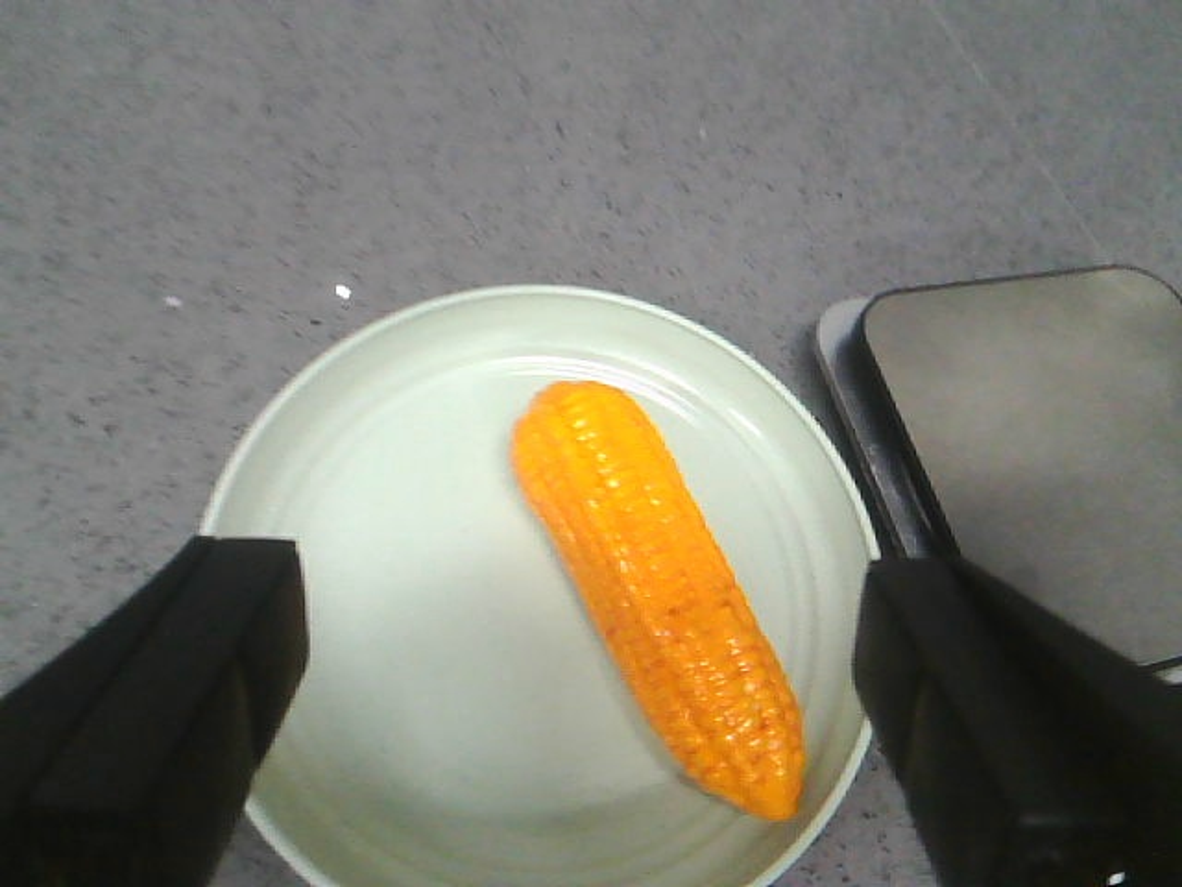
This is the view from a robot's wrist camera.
Input: Set the gripper width for the corn at pixel <656, 590>: how wide is it?
Options: 0.023 m | 0.042 m
Output: 0.042 m
Input: The corn at pixel <656, 590> from the plate at pixel <388, 629>, distance?
Options: 0.081 m | 0.171 m
Output: 0.081 m
Input: What is the length of the corn at pixel <656, 590> at its widest or tallest, whichever is longer?
Options: 0.275 m | 0.134 m | 0.065 m
Output: 0.134 m
Input: Depth estimate for the plate at pixel <388, 629>, please.
Options: 0.503 m | 1.799 m | 0.266 m | 0.952 m
Output: 0.266 m
Input: Compute the depth of the corn at pixel <656, 590> in camera coordinates.
Options: 0.248 m | 0.146 m
Output: 0.248 m
